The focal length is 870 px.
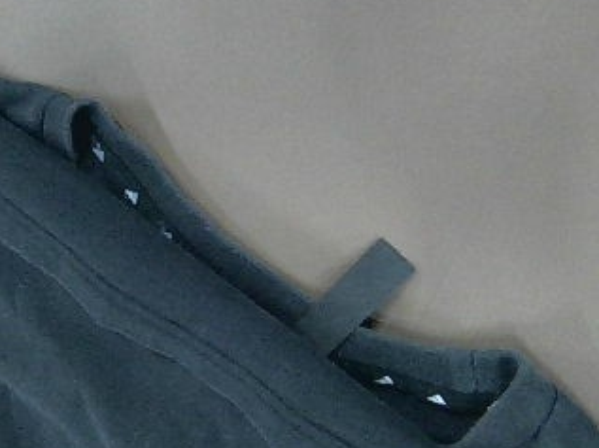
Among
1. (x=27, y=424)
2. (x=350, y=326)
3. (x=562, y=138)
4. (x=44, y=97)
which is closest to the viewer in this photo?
(x=562, y=138)

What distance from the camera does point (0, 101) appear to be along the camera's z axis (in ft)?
1.115

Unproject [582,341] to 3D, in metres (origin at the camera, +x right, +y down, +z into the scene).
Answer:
(0.087, 0.037, 0.279)

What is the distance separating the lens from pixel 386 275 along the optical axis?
297mm

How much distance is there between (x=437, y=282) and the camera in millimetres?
292

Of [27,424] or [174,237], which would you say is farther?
[27,424]

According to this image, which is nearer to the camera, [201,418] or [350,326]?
[350,326]

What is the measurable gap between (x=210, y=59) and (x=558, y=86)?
113 millimetres

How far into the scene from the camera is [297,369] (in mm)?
306

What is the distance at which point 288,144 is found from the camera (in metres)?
0.301

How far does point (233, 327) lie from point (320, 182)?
0.061 metres

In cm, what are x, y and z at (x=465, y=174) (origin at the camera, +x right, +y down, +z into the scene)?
(5.1, -1.5, 28.0)

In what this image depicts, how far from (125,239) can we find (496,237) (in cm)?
13.3

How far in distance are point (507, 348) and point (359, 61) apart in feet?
0.340

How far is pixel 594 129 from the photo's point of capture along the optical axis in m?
0.264

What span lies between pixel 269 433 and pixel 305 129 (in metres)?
0.110

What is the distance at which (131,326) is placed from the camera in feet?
1.074

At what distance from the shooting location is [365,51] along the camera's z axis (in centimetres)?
28.3

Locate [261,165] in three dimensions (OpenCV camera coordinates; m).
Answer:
(-0.013, -0.020, 0.306)

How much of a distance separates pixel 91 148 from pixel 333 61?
0.100 meters

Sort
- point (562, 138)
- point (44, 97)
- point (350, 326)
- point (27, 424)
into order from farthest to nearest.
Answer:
point (27, 424)
point (44, 97)
point (350, 326)
point (562, 138)

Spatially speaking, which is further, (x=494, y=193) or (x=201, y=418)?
(x=201, y=418)

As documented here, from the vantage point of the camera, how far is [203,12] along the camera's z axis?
11.86 inches
